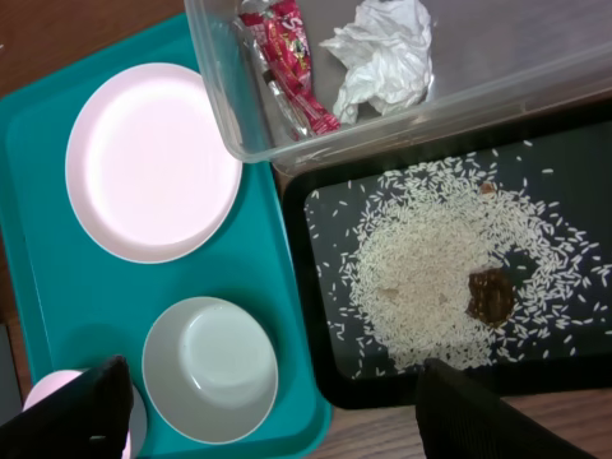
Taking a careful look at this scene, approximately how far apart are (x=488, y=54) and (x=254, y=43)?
0.19 meters

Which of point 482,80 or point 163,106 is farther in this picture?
point 163,106

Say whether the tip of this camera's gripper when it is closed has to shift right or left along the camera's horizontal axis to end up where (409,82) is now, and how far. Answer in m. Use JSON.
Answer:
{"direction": "right", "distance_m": 0.082}

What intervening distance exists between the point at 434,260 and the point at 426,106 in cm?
13.6

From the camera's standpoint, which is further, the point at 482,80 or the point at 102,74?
the point at 102,74

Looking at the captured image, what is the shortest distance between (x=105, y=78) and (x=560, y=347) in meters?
0.47

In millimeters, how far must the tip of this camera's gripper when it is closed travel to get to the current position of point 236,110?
239

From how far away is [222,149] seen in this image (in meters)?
0.37

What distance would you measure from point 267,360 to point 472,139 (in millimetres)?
248

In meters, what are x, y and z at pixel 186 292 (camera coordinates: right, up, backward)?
(-0.114, -0.060, -0.387)

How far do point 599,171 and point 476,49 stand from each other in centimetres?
12.9

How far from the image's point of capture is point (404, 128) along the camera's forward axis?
0.29m

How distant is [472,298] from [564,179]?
0.11 m

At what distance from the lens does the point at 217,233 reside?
1.249 feet

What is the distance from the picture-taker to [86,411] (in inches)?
2.78

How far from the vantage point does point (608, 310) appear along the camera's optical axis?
0.32 metres

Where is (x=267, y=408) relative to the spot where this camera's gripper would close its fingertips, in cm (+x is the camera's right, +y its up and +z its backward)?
(-2.4, -11.2, -24.3)

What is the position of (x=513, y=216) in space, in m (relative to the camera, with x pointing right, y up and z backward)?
(0.158, 0.010, -0.330)

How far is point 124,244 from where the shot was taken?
0.39 m

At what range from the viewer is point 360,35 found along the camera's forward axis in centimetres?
30.7

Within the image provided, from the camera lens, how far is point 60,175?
0.42 metres

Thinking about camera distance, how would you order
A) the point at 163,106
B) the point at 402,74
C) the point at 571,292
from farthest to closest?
the point at 163,106, the point at 571,292, the point at 402,74

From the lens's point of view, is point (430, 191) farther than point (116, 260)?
No

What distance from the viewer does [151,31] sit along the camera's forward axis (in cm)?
38.1

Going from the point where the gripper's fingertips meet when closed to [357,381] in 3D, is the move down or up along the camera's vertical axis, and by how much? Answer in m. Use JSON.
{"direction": "down", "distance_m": 0.094}

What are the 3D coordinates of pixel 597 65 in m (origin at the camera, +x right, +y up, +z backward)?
(0.176, 0.100, -0.264)

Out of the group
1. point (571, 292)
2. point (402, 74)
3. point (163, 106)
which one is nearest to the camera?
point (402, 74)
